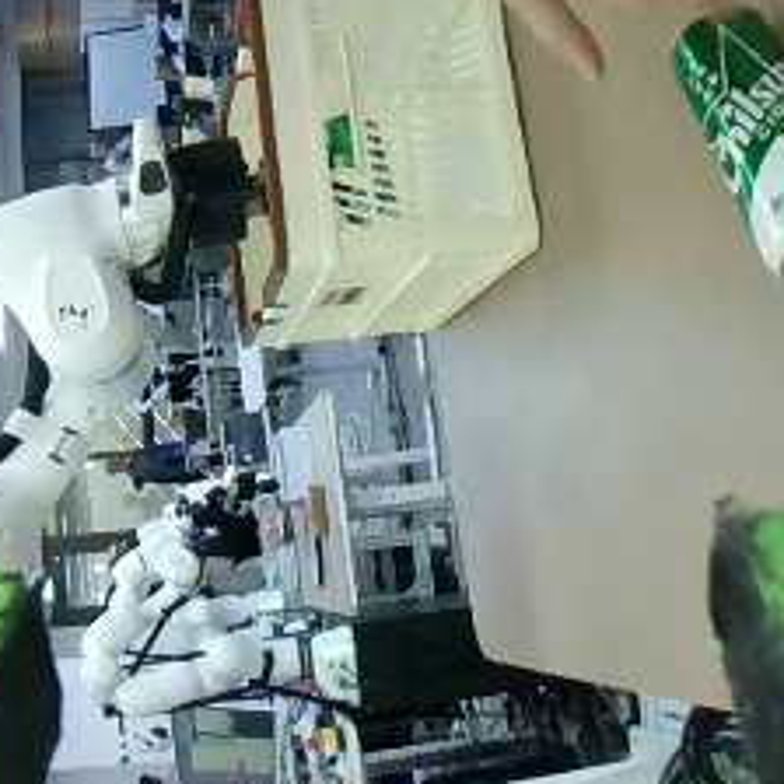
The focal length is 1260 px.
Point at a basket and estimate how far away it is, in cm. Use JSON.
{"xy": [376, 113], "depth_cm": 96.2}
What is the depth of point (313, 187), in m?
0.933
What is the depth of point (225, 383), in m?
5.344
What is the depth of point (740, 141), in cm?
54.8
